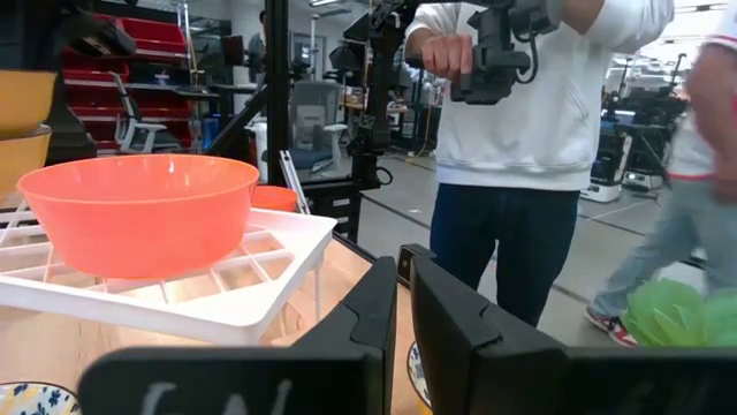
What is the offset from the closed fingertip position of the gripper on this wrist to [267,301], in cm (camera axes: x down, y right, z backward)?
(2.3, -5.9, -6.5)

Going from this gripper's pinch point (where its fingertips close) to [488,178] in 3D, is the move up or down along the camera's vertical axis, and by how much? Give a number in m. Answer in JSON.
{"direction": "up", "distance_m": 0.084}

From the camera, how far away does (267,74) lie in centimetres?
72.7

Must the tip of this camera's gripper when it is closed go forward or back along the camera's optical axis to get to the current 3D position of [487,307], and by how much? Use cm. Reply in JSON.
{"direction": "back", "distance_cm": 3.6}

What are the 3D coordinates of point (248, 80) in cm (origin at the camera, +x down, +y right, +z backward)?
(-127.6, -120.2, -361.1)

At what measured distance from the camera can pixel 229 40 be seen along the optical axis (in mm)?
3502

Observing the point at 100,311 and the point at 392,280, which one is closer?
the point at 392,280

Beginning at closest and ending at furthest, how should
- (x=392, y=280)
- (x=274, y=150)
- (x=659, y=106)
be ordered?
(x=392, y=280) < (x=274, y=150) < (x=659, y=106)

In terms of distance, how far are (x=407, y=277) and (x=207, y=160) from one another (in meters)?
0.303

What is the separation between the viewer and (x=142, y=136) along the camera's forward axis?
3441mm

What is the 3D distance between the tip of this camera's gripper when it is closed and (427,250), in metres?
0.388

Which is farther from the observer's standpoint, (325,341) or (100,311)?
(100,311)

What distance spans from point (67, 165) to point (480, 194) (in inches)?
26.28

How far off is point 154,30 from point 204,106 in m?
0.806

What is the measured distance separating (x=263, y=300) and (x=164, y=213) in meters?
0.065

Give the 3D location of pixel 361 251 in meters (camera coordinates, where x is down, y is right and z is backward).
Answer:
(0.064, -0.017, -0.593)

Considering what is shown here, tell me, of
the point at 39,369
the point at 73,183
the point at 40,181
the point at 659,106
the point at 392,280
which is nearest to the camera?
the point at 392,280

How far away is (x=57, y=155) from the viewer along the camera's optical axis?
56.0 centimetres

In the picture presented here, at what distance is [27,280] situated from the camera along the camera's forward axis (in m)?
0.172

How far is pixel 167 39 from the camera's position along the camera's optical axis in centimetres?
349.3

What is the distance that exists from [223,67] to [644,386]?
13.465 ft

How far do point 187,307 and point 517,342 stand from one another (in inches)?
5.88

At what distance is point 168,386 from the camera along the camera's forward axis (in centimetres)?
3.4

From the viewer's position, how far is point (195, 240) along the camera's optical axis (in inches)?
7.99

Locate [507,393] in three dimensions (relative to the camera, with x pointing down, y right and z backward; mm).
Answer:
(24, 18, -49)

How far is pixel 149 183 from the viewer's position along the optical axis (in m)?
0.262

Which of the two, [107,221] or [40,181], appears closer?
[107,221]
